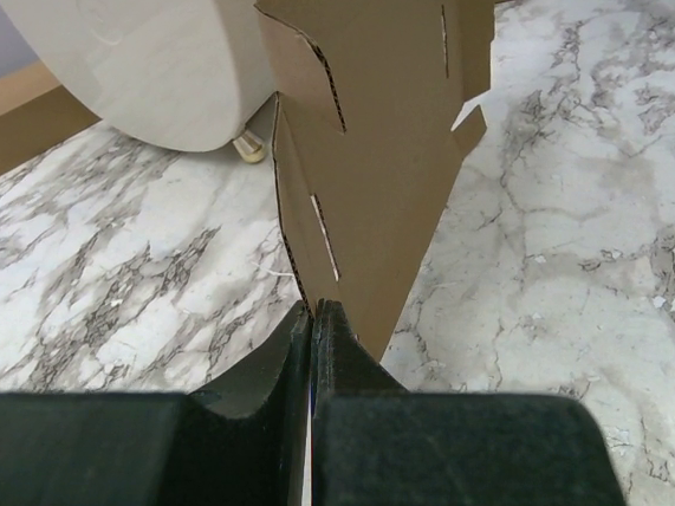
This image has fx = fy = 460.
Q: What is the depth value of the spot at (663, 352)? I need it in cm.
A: 24.4 cm
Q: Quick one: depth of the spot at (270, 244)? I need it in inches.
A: 13.4 in
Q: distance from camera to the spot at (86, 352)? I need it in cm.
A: 30.2 cm
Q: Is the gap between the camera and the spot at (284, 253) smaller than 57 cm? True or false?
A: True
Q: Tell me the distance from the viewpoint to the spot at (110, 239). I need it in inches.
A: 14.7 in
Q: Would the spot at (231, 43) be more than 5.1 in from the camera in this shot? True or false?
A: True
